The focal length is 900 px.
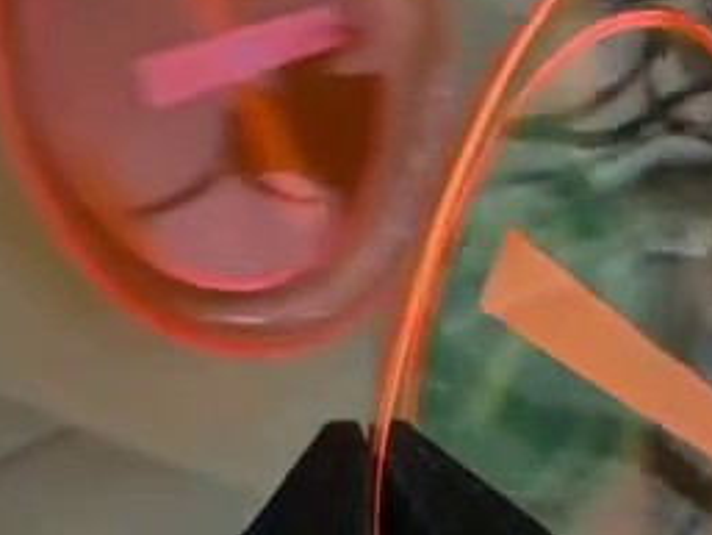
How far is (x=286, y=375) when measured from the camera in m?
0.257

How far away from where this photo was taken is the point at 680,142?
177 millimetres

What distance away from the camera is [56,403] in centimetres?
20.1

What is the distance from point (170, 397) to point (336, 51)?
11.2cm

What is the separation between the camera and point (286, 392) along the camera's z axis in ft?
0.843

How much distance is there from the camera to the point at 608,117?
0.164 metres

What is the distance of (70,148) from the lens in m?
0.198

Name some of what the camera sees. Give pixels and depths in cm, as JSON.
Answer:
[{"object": "orange plate", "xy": [649, 331], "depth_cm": 17.9}]

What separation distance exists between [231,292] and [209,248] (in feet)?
0.042

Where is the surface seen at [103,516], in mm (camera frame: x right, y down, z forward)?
(-110, 108, 378)

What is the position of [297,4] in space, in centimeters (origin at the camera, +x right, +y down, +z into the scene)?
(-1.7, -7.3, 25.4)

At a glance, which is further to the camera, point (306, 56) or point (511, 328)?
point (306, 56)

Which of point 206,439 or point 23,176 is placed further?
point 206,439

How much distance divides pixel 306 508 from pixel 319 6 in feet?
0.678

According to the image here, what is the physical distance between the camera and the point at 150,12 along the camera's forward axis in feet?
0.711

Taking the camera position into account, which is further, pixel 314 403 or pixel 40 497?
pixel 40 497

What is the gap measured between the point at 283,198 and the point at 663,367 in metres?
0.113

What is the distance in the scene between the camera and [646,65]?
16.6 centimetres
